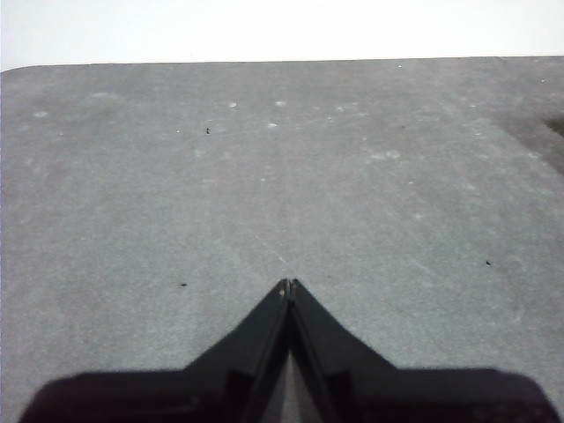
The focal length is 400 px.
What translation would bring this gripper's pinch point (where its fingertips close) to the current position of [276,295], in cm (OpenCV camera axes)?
(-0.4, -0.2, -1.6)

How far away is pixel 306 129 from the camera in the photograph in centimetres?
48.7

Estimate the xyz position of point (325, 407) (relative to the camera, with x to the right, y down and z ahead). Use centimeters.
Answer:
(0.7, 3.7, 7.5)

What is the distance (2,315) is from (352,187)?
0.287 meters

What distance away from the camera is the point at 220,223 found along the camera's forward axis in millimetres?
330

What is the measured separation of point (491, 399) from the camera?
52mm

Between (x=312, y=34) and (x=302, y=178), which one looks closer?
(x=302, y=178)

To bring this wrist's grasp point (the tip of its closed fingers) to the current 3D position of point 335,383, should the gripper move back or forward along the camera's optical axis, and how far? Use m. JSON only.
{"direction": "back", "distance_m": 0.066}

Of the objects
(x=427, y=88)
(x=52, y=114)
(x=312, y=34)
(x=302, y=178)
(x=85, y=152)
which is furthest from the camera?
(x=312, y=34)

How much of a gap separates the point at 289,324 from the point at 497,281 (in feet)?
0.728

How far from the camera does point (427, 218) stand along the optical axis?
0.341m

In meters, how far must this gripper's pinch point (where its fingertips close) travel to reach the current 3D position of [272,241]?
0.180

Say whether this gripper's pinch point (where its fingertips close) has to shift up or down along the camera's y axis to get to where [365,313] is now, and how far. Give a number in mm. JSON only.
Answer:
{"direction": "down", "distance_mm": 38}

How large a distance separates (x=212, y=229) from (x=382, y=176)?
6.96 inches

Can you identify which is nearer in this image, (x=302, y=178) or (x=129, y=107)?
(x=302, y=178)

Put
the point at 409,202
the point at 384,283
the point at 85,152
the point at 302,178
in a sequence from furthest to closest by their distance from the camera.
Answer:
the point at 85,152, the point at 302,178, the point at 409,202, the point at 384,283

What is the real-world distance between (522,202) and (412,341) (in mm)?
201

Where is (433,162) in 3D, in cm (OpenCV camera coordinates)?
(15.1, -5.2, 42.1)

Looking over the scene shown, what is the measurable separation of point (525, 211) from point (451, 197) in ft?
0.200

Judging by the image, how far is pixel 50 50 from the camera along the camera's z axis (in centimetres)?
66.7

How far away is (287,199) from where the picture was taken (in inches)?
14.21

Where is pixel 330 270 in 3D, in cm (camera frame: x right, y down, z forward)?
(3.0, 4.2, 28.8)

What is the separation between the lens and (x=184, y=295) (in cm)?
26.7

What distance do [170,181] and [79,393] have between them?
34.3cm

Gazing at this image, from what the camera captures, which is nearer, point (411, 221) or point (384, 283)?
point (384, 283)

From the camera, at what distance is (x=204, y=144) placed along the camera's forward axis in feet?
1.473

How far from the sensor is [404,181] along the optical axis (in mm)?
388
